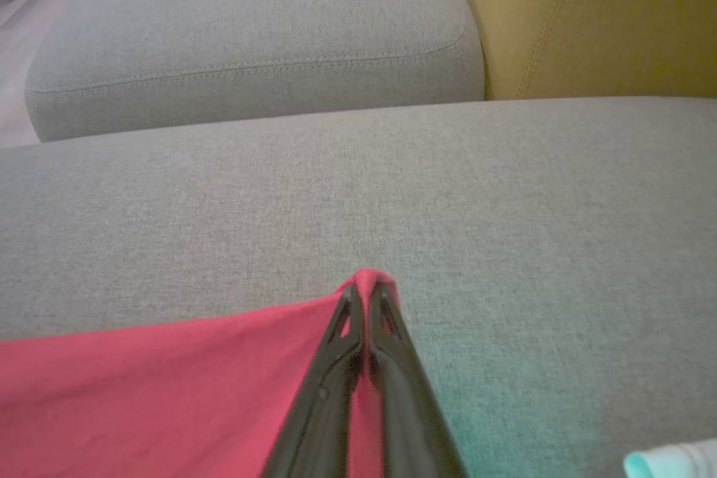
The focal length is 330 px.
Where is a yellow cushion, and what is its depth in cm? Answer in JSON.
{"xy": [567, 47], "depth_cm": 30.8}
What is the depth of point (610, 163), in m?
0.191
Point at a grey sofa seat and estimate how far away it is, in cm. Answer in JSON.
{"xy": [149, 64], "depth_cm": 34.2}
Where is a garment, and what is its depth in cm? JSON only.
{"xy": [157, 400], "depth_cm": 13.7}
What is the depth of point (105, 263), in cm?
17.3
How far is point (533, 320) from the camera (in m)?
0.142
